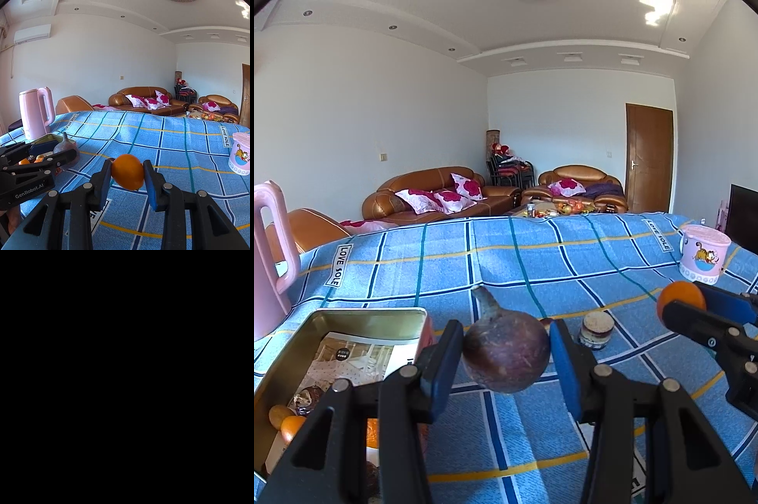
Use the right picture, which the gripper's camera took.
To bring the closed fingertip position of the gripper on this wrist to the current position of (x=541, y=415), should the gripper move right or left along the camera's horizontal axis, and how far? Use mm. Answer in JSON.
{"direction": "right", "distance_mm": 27}

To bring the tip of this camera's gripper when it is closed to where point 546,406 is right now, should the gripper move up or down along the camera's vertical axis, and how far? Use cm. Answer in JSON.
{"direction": "down", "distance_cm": 7.6}

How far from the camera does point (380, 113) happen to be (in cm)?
212.4

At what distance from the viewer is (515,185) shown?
3830mm

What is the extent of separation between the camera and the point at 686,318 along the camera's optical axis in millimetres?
98

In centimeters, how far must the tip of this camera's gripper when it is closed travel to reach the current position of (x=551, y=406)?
8.8

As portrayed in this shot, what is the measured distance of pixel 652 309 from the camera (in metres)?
0.25

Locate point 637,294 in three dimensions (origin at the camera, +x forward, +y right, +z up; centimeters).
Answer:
(28.5, 18.0, -5.5)

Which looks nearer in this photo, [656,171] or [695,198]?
[695,198]

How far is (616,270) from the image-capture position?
35.4 cm

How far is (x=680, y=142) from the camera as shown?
288.7cm

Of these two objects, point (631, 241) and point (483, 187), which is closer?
point (631, 241)

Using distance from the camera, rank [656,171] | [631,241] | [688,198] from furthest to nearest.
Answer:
[656,171] > [688,198] > [631,241]

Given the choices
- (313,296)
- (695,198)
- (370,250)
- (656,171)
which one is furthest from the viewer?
(656,171)

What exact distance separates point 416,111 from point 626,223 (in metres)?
3.16

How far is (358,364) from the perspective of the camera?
7.35 inches

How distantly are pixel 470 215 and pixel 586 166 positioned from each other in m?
2.31

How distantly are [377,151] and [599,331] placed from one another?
2.81 m

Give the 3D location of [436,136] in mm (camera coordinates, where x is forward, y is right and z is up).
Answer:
(3026, -994, 1677)

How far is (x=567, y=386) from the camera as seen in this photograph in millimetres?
77

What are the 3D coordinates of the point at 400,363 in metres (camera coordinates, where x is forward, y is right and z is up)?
(0.194, -0.102, -0.106)

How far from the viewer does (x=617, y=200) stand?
9.811 ft

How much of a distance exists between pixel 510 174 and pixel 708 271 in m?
3.75

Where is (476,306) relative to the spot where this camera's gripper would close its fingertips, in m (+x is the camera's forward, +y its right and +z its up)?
(0.150, -0.036, -0.023)

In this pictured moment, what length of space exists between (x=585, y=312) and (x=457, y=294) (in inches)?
6.47

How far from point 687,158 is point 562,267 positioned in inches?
159.03
